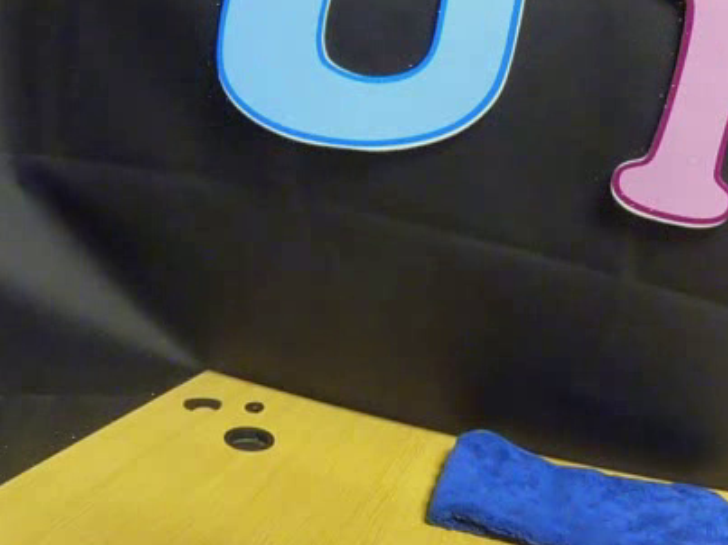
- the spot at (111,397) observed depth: 736 mm
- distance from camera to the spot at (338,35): 501 mm
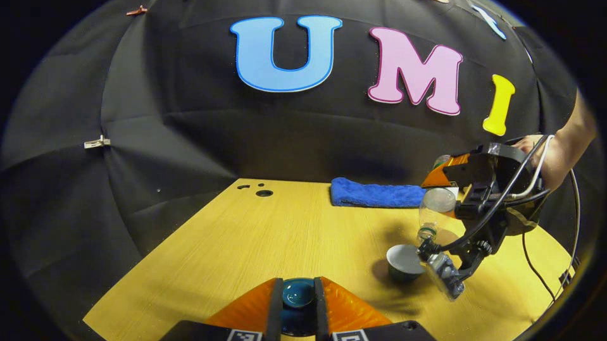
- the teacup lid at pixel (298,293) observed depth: 113 mm
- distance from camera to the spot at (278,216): 495 mm
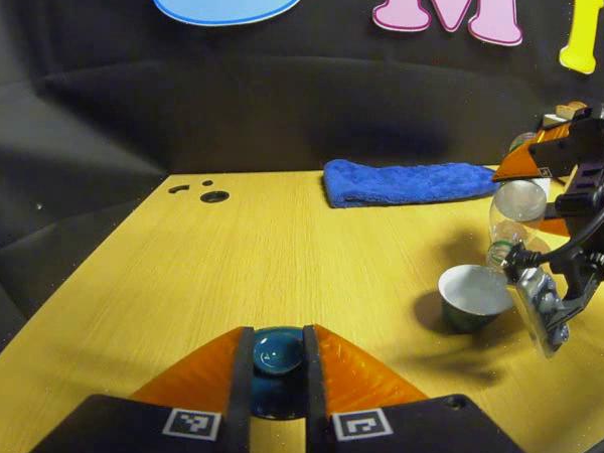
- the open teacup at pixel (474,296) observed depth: 293 mm
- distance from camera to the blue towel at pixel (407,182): 613 mm
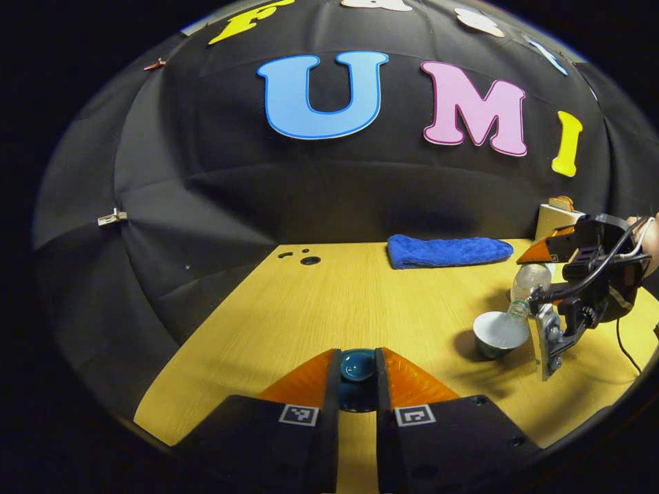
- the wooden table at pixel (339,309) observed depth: 376 mm
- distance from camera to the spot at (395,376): 94 mm
